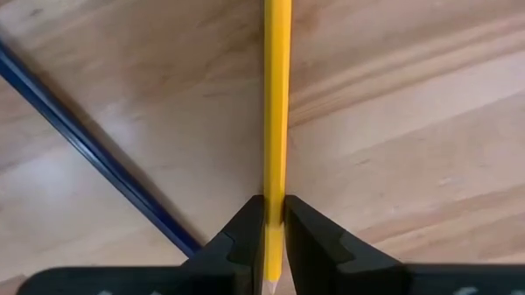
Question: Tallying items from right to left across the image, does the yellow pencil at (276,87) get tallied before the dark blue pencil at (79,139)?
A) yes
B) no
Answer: A) yes

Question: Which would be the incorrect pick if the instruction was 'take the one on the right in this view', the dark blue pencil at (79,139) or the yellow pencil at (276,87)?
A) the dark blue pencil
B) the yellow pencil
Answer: A) the dark blue pencil

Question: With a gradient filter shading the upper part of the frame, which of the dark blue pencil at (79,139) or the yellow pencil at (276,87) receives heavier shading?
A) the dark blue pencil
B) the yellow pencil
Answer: B) the yellow pencil

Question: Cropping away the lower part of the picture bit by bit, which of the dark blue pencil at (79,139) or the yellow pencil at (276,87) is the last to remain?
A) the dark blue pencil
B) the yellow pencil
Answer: B) the yellow pencil

